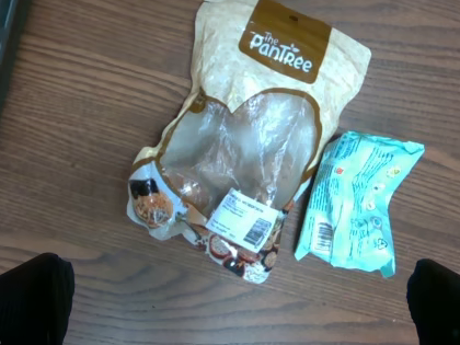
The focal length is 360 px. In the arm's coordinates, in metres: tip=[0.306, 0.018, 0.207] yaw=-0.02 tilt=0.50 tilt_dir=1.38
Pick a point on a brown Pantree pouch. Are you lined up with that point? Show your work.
Brown Pantree pouch: pixel (218, 181)
Where the gripper would land: (213, 201)
Error right in the image ~ 0.004 m
Error up in the image ~ 0.016 m
Image right, in the arm's axes = (cos(yaw), sin(yaw)) = (cos(-0.02), sin(-0.02)) = (1.000, -0.020)
Image up, in the arm's axes = (-sin(yaw), cos(yaw)) = (0.020, 1.000)
Move = error right * image right + error up * image up = 0.004 * (1.000, -0.020) + 0.016 * (0.020, 1.000) = (0.004, 0.016) m
New position = tip + move = (0.306, 0.018) + (0.004, 0.016) = (0.310, 0.034) m
Distance to move = sqrt(0.004**2 + 0.016**2) = 0.016 m
Lined up (within 0.02 m)? 0.016 < 0.02, so yes
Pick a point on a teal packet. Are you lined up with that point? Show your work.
Teal packet: pixel (369, 160)
Where the gripper would land: (213, 201)
Error right in the image ~ 0.124 m
Error up in the image ~ 0.033 m
Image right, in the arm's axes = (cos(yaw), sin(yaw)) = (cos(-0.02), sin(-0.02)) = (1.000, -0.020)
Image up, in the arm's axes = (-sin(yaw), cos(yaw)) = (0.020, 1.000)
Move = error right * image right + error up * image up = 0.124 * (1.000, -0.020) + 0.033 * (0.020, 1.000) = (0.125, 0.031) m
New position = tip + move = (0.306, 0.018) + (0.125, 0.031) = (0.431, 0.049) m
Distance to move = sqrt(0.125**2 + 0.031**2) = 0.129 m
Lined up (within 0.02 m)? 0.129 >= 0.02, so no
